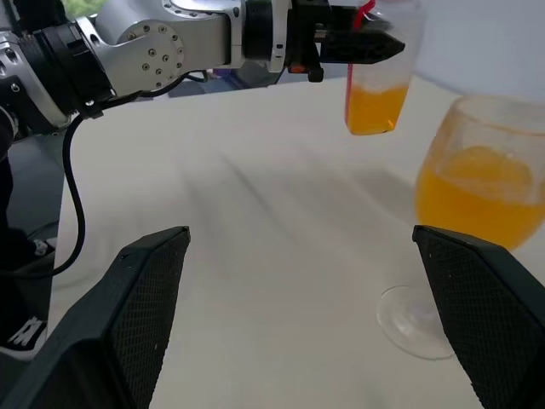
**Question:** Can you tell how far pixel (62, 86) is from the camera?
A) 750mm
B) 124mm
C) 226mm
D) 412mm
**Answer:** C

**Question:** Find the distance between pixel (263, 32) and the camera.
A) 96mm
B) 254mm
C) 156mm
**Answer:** B

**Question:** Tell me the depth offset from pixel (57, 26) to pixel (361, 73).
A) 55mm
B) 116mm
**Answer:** A

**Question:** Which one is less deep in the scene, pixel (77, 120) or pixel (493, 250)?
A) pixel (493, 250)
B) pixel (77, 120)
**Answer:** A

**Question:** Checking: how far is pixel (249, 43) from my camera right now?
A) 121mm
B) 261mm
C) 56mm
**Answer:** B

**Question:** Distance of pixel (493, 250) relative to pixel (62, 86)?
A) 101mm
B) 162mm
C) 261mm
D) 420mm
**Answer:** C

